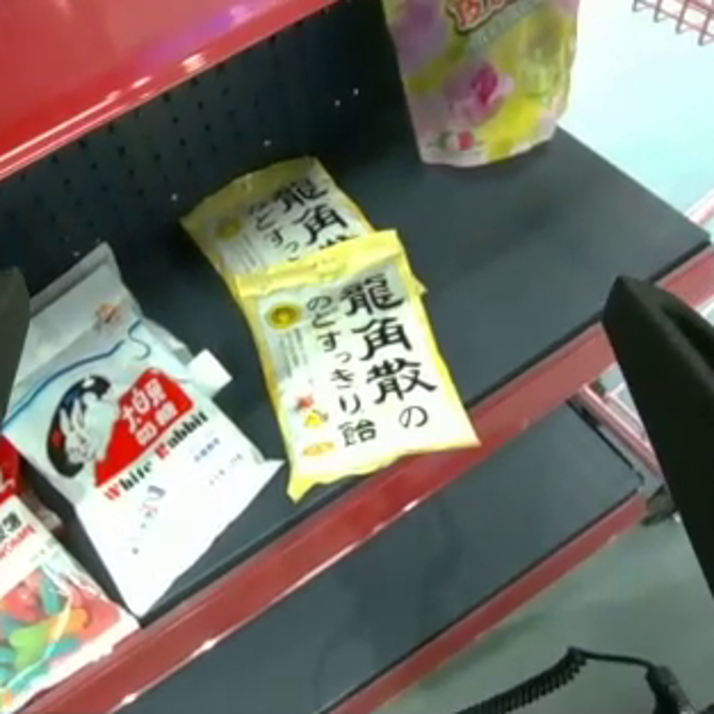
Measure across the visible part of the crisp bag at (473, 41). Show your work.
Actual size ≈ 15.0 cm
Endpoints: (397, 60), (576, 16)
Apparent size = sqrt((576 - 397)^2 + (60 - 16)^2) = 184 px
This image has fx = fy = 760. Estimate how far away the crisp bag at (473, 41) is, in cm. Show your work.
Depth = focal length * actual size / apparent size = 760 * 15.0 / 184 = 62.0 cm
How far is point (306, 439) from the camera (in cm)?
51.6
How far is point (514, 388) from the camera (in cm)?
54.3
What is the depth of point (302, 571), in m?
0.530
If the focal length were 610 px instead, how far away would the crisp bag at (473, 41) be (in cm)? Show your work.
Depth = focal length * actual size / apparent size = 610 * 15.0 / 184 = 49.7 cm
